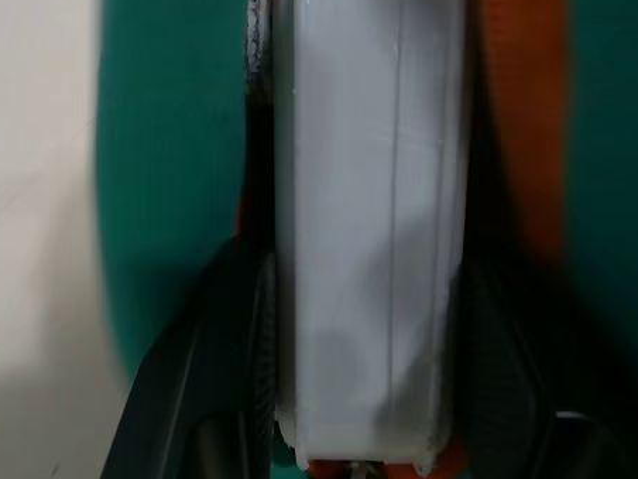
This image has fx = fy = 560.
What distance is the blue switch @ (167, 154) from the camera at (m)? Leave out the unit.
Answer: not visible
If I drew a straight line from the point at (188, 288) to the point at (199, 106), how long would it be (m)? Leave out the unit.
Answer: 0.027
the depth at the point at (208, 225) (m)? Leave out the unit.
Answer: 0.079
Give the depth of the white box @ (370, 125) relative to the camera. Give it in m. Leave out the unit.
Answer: 0.075
